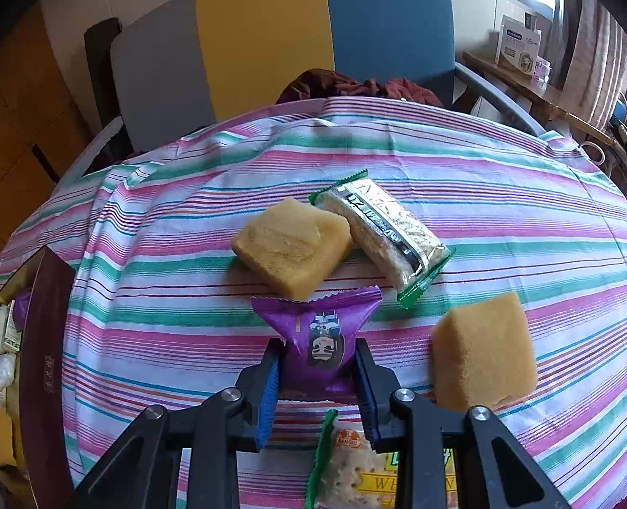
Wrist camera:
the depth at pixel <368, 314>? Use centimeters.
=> Approx. 11.1 cm.
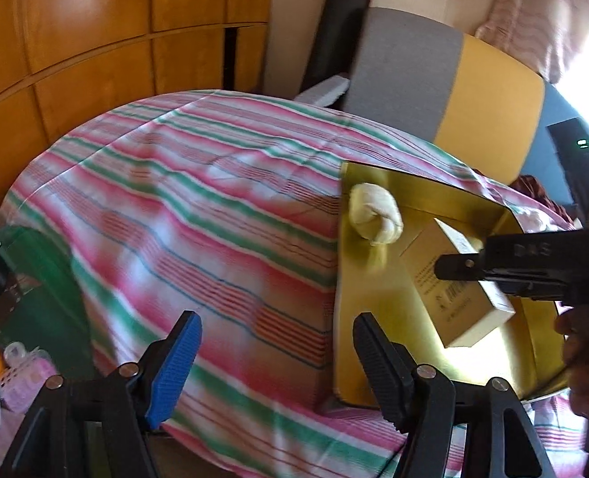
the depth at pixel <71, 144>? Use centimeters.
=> Approx. 39.1 cm.
